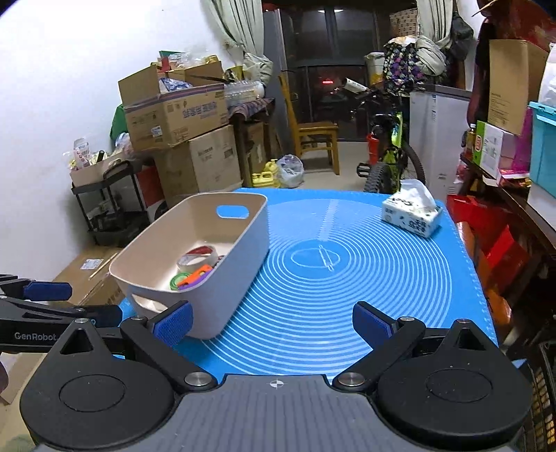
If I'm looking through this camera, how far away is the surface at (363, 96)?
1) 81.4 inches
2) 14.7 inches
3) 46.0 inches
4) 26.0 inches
3
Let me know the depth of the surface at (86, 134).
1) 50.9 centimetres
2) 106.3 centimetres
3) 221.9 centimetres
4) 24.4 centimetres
2
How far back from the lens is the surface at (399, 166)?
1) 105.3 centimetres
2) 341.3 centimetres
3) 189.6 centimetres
1
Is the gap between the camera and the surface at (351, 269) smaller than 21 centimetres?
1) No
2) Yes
1
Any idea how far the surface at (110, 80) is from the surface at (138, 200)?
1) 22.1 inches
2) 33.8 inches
2
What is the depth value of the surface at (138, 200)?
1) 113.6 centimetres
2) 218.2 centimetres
1
